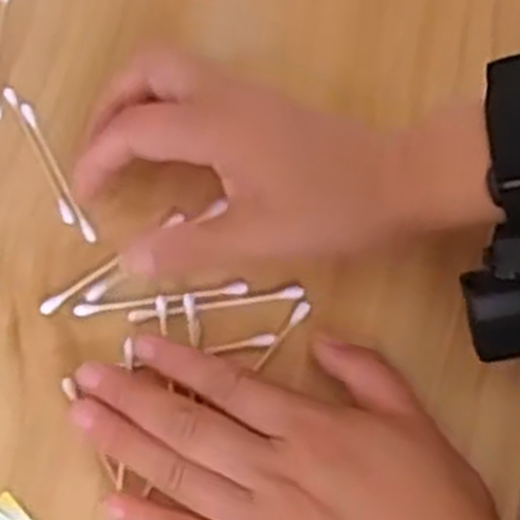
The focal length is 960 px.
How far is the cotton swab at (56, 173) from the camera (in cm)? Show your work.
Edge pixels: (18, 104), (89, 243)
True size ≈ 6.7 cm
Size in the image = sqrt((89 - 18)^2 + (243 - 104)^2) = 156 px
Depth = focal length * true size / size in the image = 960 * 6.7 / 156 = 41.2 cm
